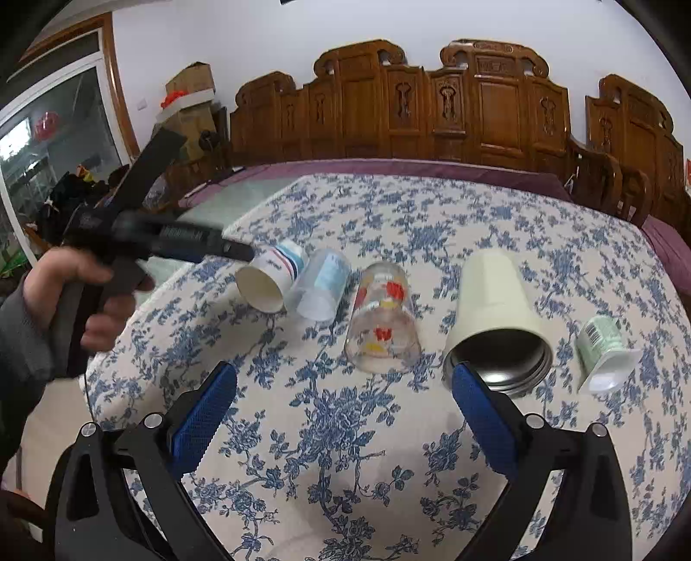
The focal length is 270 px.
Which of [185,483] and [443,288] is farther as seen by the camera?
[443,288]

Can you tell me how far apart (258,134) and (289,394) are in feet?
5.942

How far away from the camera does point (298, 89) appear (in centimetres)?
124.1

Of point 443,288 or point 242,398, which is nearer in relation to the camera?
point 242,398

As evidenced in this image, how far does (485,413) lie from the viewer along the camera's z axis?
8.1 cm

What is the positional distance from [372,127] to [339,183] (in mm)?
781

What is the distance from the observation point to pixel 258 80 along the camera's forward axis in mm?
1295

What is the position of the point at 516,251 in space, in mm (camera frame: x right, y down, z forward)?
(265, -61, 344)

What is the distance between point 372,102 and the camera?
1111 millimetres

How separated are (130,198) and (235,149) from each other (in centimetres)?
194.7

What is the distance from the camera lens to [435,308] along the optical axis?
29.2 centimetres

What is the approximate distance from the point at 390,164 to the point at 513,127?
0.629m

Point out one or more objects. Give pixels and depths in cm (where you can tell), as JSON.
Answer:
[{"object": "paper cup", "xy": [270, 283], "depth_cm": 30.5}, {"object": "small green pot", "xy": [604, 354]}, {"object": "tumbler", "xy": [496, 311], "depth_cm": 16.5}]

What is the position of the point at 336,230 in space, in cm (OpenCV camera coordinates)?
(-1.3, -10.7, 46.5)

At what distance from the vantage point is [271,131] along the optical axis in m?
1.472

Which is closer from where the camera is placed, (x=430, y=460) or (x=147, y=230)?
(x=147, y=230)

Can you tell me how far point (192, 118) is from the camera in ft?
4.538

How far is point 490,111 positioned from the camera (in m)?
0.860
